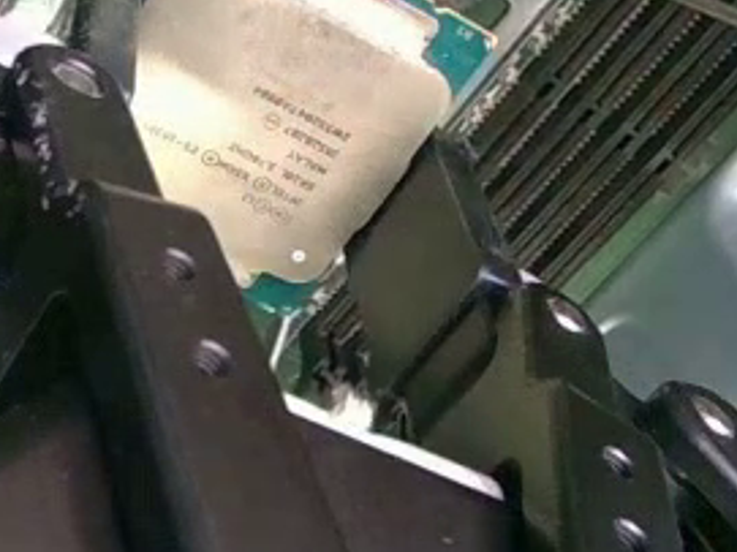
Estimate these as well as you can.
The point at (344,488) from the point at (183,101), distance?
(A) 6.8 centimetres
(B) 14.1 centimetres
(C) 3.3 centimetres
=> A
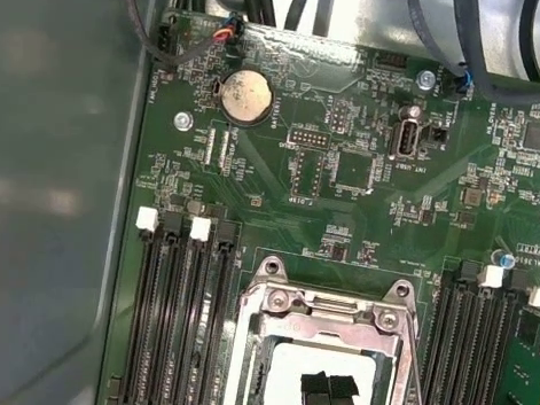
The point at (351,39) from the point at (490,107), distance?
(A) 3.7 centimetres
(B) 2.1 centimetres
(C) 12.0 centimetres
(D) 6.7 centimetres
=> D
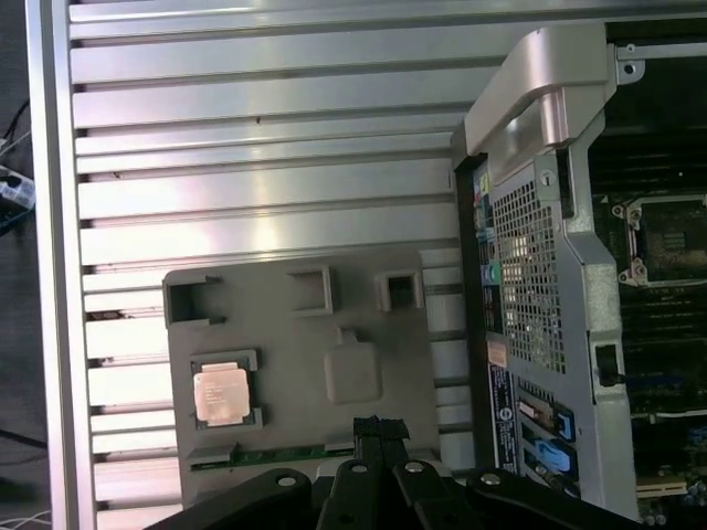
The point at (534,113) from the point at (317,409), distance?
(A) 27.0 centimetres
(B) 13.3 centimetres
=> A
